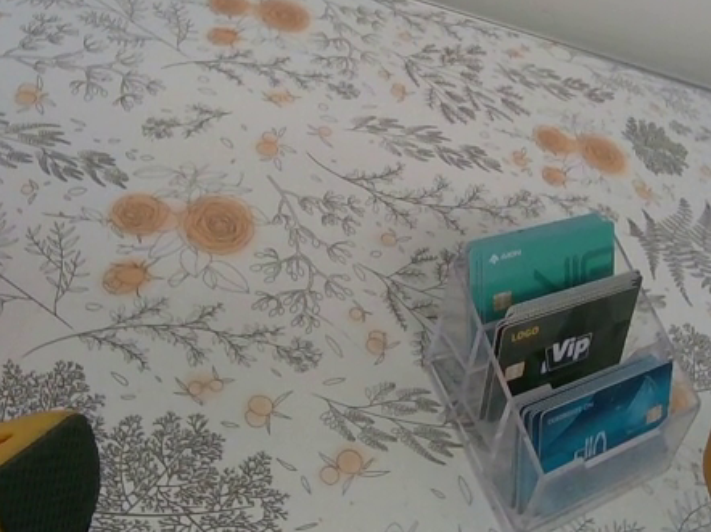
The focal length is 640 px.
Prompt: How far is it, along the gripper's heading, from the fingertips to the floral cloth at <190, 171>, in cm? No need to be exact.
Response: 27 centimeters

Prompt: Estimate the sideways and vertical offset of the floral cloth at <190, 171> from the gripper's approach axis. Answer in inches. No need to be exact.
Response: Left by 5 inches, then down by 3 inches

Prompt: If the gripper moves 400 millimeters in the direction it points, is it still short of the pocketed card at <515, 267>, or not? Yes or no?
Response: No

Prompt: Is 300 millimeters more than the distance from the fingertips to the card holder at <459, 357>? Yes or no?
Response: Yes

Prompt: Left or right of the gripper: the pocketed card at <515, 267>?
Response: Right

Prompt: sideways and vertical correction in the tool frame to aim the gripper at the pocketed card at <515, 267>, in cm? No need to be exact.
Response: Right by 6 centimeters, then down by 9 centimeters

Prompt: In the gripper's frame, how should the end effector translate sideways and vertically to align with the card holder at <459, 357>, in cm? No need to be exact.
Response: Right by 3 centimeters, then down by 12 centimeters

